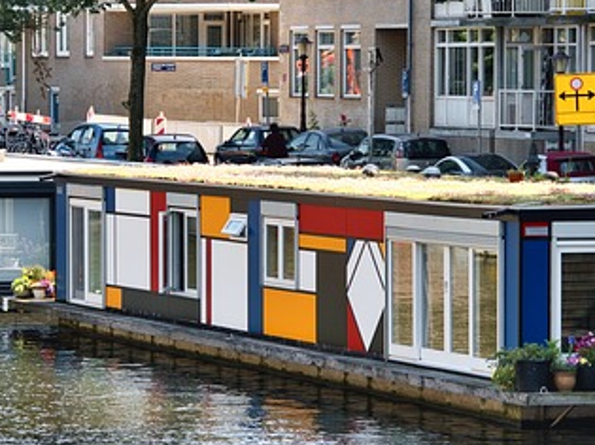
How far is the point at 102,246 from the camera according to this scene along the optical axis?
169ft

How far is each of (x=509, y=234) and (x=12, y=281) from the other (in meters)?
20.4

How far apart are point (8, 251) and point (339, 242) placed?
15061 millimetres

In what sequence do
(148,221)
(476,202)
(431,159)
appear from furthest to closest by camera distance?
(431,159) > (148,221) > (476,202)

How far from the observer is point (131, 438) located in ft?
125

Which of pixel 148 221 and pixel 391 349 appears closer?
pixel 391 349

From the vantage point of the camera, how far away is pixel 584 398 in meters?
37.3

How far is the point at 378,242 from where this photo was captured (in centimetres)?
4164

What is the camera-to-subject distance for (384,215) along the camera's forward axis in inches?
1628

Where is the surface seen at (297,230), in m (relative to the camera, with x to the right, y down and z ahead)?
(0.00, 0.13, 44.23)

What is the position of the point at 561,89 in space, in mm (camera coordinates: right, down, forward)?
(4770, -2401, 50203)

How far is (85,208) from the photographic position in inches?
2063

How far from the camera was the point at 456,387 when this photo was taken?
39.1 metres

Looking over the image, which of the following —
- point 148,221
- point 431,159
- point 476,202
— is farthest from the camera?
point 431,159

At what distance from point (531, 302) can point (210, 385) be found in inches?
286

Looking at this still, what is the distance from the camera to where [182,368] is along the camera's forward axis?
150ft

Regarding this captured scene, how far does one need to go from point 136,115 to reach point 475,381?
1515 inches

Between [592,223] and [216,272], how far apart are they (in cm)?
1029

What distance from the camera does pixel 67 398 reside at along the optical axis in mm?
42133

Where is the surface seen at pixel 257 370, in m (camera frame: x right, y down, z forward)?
(-0.64, 2.39, 45.06)

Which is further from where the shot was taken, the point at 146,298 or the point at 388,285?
the point at 146,298

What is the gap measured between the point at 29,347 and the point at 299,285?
23.9ft
